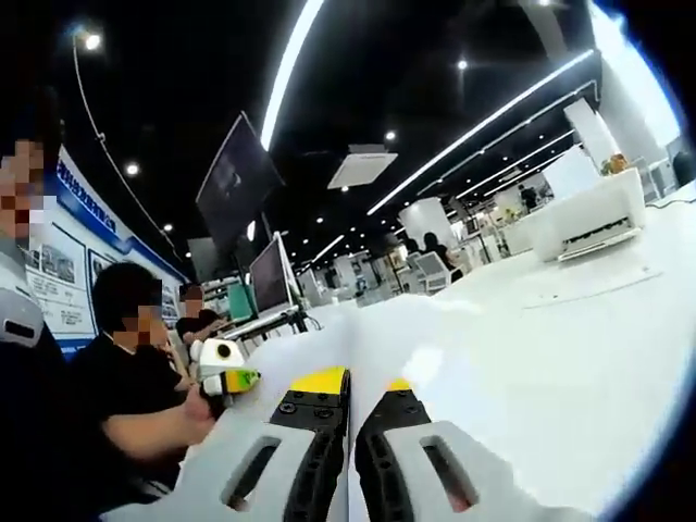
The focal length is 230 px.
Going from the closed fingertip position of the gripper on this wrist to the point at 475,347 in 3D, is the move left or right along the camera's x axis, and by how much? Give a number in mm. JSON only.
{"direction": "right", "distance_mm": 178}

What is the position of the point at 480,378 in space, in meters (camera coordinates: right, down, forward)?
(0.151, 0.131, 0.207)

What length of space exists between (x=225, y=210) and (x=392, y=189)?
4622mm

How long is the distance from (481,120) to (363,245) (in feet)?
11.89

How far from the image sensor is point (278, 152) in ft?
9.10

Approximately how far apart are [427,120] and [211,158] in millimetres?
3212

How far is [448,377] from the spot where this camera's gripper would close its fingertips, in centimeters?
18.6

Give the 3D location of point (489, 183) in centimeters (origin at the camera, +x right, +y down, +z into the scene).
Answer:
(378.0, -218.4, 501.2)

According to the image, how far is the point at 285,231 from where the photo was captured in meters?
5.19

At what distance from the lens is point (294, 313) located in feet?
2.33

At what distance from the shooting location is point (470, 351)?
283mm

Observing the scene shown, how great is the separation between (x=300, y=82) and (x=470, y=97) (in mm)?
2578

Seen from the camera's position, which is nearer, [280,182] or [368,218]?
[280,182]

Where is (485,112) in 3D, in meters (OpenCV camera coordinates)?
(2.419, -2.692, 2.838)

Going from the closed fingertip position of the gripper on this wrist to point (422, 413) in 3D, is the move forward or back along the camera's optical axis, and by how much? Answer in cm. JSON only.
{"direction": "back", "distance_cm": 5.9}

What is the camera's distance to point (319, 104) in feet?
7.20

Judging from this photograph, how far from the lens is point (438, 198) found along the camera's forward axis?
546.8 centimetres

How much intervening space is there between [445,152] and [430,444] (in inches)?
186.72

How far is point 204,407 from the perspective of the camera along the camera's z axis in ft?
0.76

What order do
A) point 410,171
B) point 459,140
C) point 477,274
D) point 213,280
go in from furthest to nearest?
point 410,171 > point 459,140 > point 213,280 > point 477,274

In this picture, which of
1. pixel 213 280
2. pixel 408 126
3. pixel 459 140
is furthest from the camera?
pixel 459 140

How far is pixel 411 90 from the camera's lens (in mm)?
2271

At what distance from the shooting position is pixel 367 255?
16.725 ft

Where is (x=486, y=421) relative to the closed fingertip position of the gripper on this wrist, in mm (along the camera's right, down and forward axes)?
(109, 81, 10)

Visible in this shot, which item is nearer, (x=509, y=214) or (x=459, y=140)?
(x=459, y=140)

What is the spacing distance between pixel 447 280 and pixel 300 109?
9.088 feet

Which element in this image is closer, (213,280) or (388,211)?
(213,280)
